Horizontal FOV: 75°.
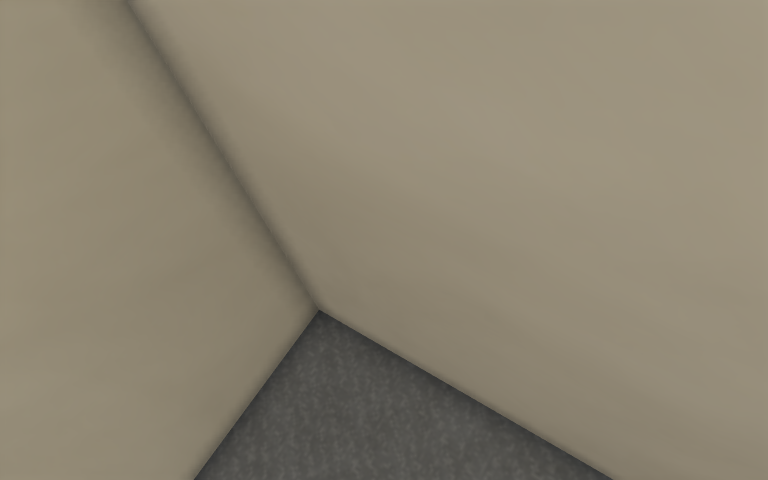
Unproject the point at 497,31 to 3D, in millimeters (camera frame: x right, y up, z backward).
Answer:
(47, 86, -207)

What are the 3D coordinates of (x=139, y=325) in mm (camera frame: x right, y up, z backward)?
(-243, -85, -500)

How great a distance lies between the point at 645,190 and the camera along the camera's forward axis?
8.99 inches

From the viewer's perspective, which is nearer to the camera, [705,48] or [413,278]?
[705,48]

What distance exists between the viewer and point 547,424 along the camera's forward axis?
1.952ft

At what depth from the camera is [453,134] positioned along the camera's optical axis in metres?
0.274

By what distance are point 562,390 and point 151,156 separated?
433mm

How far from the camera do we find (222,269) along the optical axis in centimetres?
57.2

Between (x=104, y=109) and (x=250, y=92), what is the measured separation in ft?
0.383

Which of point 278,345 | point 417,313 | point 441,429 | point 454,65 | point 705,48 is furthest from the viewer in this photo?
point 278,345

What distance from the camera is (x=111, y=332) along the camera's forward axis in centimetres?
47.4

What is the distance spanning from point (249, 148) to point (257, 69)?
124mm

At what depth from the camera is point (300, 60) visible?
0.301 meters

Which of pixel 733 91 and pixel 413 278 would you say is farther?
pixel 413 278

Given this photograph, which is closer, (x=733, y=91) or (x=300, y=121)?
(x=733, y=91)

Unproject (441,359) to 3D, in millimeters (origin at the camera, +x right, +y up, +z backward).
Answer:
(73, -151, -634)

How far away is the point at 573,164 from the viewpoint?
0.241 metres

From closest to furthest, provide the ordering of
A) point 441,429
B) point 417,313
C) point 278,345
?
point 417,313 < point 441,429 < point 278,345

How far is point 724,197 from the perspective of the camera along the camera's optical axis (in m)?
0.207

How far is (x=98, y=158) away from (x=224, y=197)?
5.77 inches

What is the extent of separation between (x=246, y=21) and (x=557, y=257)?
237 millimetres

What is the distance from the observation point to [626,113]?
0.664 feet

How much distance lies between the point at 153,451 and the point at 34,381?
218 millimetres
